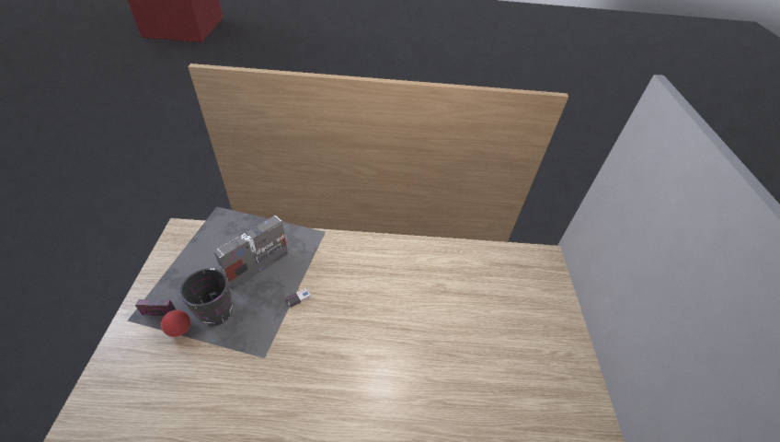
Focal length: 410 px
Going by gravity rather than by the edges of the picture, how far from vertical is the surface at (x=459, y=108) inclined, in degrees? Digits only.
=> 0
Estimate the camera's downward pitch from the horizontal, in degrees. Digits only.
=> 46
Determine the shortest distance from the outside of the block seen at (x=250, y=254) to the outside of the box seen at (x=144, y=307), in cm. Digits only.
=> 12
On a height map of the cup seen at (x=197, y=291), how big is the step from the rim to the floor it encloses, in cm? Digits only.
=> 10
